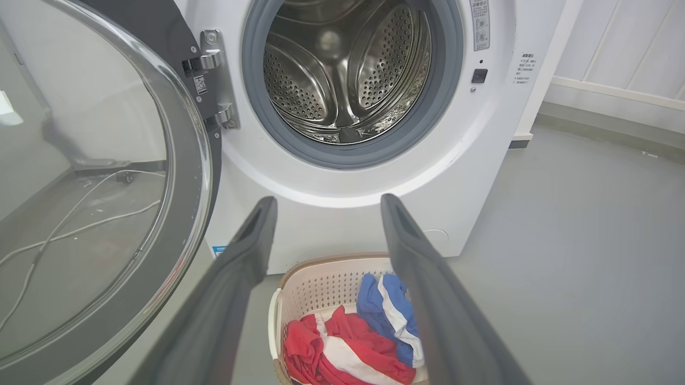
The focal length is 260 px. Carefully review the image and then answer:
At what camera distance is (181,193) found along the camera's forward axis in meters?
0.308

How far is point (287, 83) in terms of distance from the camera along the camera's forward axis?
744 millimetres

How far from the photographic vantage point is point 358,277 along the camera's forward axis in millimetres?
563

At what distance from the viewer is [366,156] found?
19.35 inches

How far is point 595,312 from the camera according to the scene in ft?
1.911

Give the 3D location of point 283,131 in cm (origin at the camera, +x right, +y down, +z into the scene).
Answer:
(-9.5, -9.1, 44.5)

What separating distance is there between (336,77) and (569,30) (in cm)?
95.6

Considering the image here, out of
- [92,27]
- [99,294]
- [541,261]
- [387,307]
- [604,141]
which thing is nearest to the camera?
[92,27]

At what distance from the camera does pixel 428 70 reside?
1.448ft

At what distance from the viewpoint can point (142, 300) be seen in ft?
0.872

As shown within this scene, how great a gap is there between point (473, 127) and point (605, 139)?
4.729ft

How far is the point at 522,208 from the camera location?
2.894 feet

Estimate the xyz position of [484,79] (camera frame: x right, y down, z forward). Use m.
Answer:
(0.240, -0.175, 0.429)

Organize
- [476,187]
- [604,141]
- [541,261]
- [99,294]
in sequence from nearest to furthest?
[99,294] < [476,187] < [541,261] < [604,141]

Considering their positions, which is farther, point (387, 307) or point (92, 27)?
point (387, 307)

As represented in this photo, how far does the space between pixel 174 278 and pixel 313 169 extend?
28.1 centimetres

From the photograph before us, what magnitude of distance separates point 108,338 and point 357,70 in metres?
0.744

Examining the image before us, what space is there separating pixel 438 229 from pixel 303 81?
53.9cm

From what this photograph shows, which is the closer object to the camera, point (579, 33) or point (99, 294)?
point (99, 294)

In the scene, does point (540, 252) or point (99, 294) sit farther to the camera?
point (540, 252)

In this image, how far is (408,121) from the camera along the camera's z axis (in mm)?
483

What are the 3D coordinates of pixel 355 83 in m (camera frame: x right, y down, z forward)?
(0.046, -0.298, 0.769)

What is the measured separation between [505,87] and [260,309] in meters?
0.651
